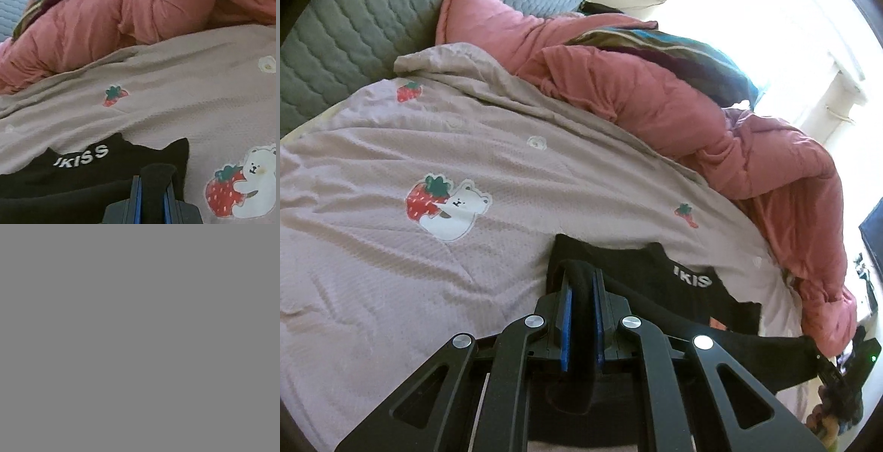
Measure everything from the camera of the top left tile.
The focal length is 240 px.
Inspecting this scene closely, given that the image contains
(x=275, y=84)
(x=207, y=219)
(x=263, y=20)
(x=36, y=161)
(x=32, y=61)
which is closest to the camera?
(x=207, y=219)

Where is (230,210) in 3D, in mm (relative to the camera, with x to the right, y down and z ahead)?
(89, 94, 208)

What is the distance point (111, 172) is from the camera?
301 mm

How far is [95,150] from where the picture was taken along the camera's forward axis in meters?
0.341

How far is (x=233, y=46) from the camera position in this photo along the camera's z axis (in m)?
0.407

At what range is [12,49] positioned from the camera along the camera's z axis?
604mm

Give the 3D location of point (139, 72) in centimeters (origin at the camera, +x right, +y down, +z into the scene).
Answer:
(0.2, -7.9, 48.2)

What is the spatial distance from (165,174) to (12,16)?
1.333 m

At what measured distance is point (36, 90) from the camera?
0.598 meters

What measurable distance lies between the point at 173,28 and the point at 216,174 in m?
0.314

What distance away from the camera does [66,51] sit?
555 mm

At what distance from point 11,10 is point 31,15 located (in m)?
0.666

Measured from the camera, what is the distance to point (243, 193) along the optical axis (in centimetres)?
21.5

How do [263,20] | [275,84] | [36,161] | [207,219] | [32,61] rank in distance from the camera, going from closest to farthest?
[207,219] → [275,84] → [36,161] → [263,20] → [32,61]

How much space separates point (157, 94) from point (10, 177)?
0.984 ft

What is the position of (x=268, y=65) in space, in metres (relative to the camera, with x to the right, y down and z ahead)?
(0.207, -0.077, 0.340)

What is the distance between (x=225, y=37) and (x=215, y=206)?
1.063ft

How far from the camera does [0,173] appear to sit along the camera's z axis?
0.410m

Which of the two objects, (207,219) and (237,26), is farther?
(237,26)

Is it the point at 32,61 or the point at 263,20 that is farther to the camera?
the point at 32,61

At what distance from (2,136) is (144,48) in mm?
403

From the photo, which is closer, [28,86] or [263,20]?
[263,20]

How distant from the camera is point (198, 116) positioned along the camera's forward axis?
0.324 m
